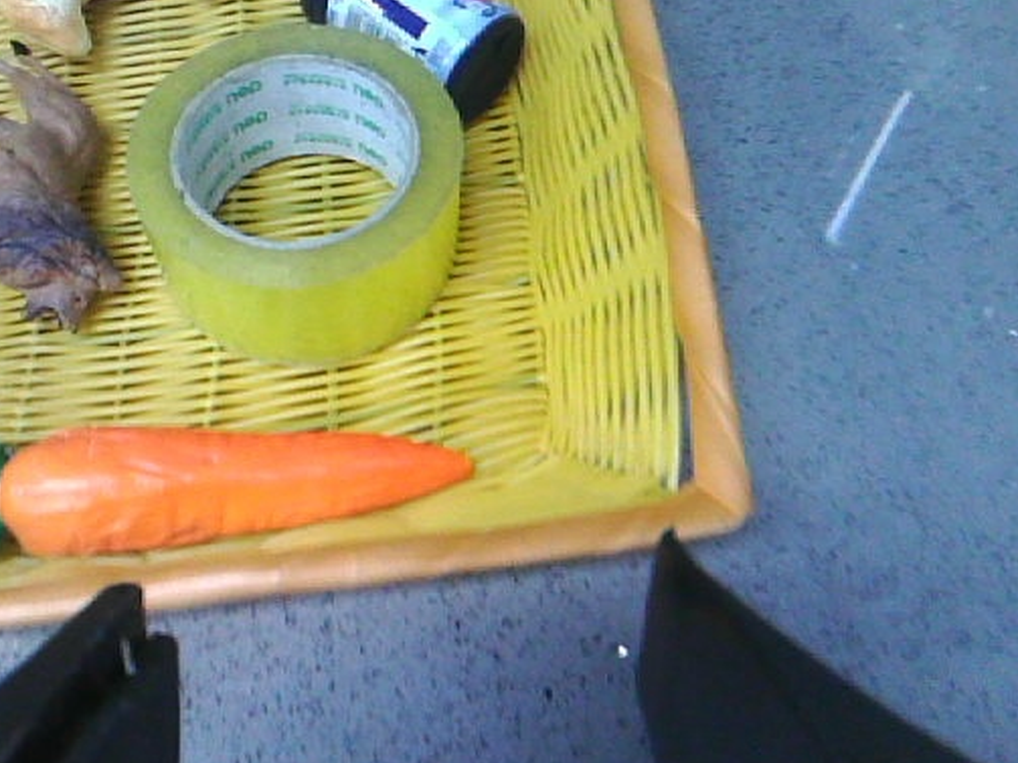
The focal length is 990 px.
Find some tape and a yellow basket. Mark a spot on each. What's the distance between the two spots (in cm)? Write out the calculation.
Tape: at (264, 96), depth ≈ 35.9 cm
Yellow basket: at (565, 359), depth ≈ 33.1 cm
Gap across the image ≈ 14.0 cm
Depth gap = 35.9 − 33.1 = 2.8 cm
Distance = √(gap across the image² + depth gap²) = √(14.0² + 2.8²) = 14.3 cm
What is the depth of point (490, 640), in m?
0.31
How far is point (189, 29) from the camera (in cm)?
41.7
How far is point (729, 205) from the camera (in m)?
0.38
